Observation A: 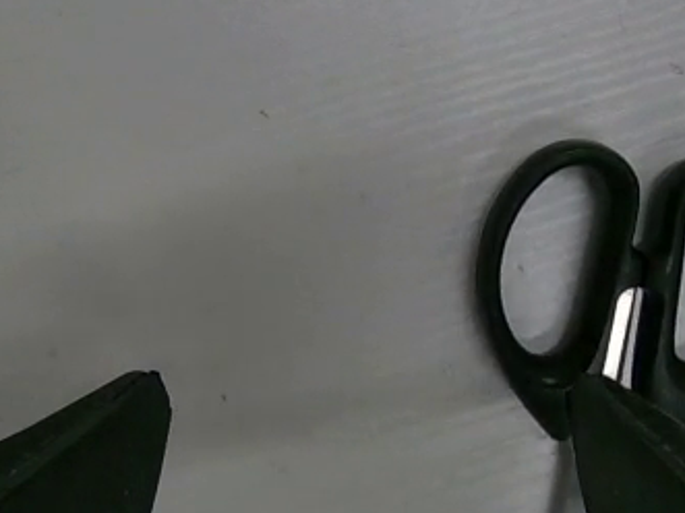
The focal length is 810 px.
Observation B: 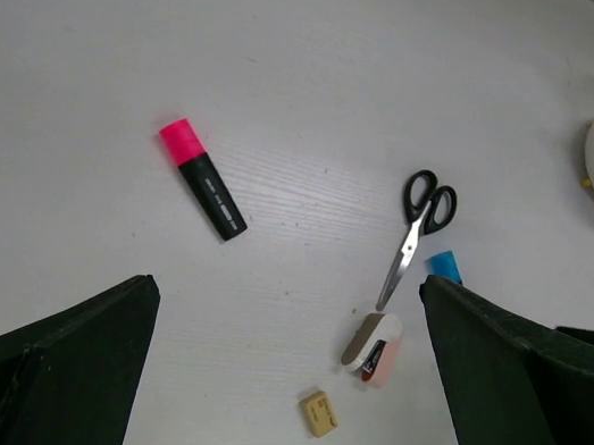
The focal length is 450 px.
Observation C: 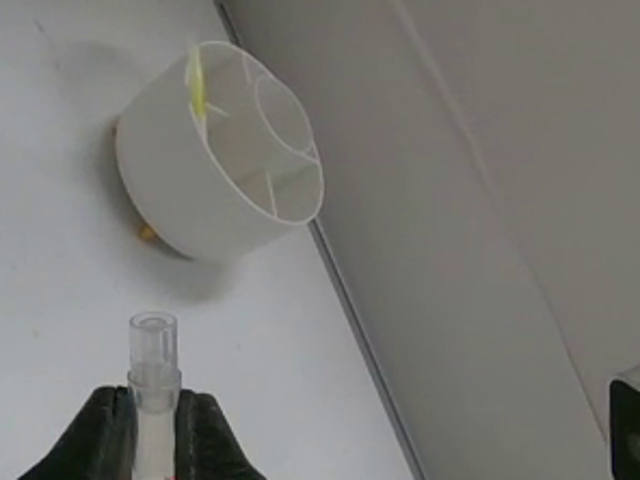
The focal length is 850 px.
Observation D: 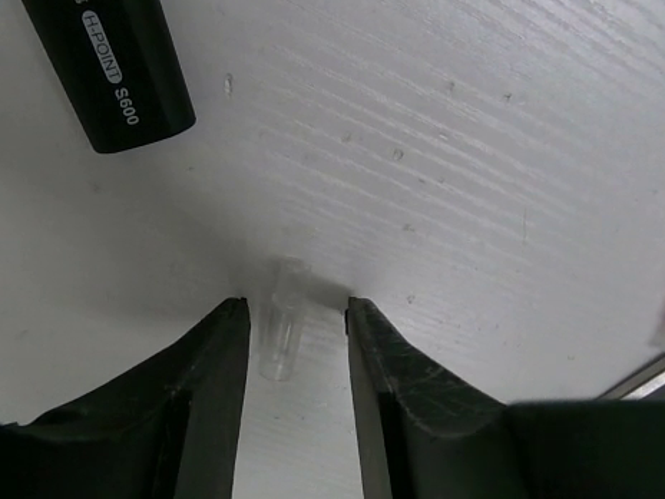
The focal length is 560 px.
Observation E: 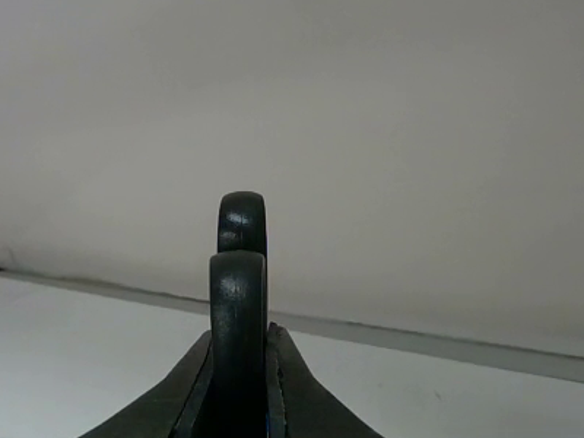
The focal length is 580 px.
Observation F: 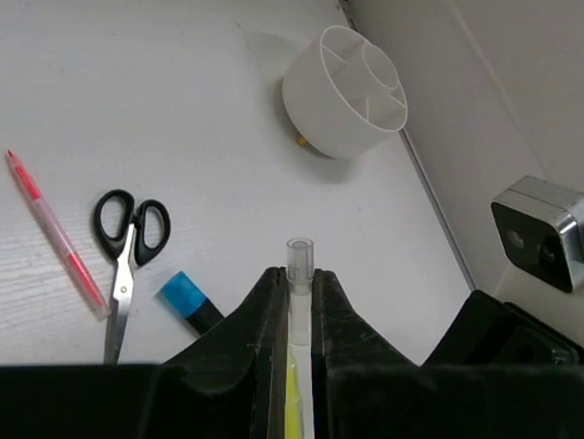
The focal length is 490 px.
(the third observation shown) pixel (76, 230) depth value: 22.0 in
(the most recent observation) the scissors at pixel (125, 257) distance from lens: 15.9 in
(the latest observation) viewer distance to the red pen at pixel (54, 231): 14.9 in
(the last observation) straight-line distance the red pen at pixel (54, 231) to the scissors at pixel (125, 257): 2.2 in
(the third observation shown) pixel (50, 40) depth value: 24.5 in
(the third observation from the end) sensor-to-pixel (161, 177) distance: 5.2 in
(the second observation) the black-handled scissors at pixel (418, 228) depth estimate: 17.8 in
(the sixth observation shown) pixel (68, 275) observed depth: 14.7 in
